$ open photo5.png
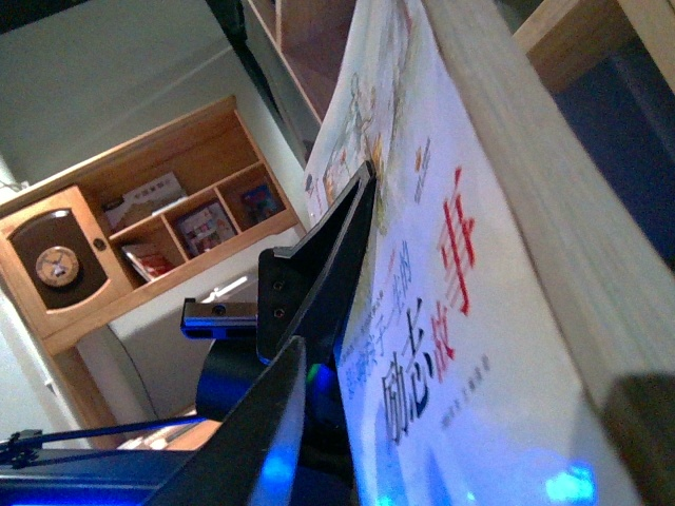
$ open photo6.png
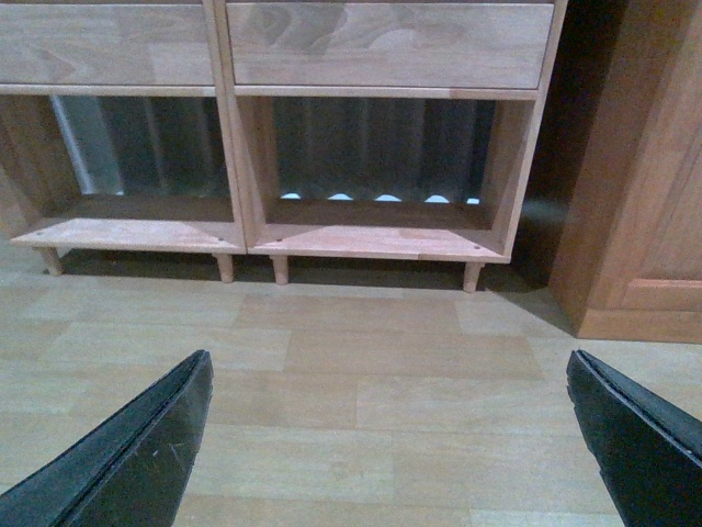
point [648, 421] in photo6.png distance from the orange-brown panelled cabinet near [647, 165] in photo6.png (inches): 32.5
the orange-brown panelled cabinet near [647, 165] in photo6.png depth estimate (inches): 29.0
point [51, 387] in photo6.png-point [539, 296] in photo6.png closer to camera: point [51, 387] in photo6.png
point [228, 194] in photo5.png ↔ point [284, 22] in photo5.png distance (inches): 44.8
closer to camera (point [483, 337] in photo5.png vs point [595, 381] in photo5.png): point [595, 381] in photo5.png
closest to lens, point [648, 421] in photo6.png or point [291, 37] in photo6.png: point [648, 421] in photo6.png
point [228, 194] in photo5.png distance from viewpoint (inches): 67.9
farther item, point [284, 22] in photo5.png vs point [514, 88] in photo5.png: point [284, 22] in photo5.png
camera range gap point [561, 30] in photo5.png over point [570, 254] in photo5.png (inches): 7.3
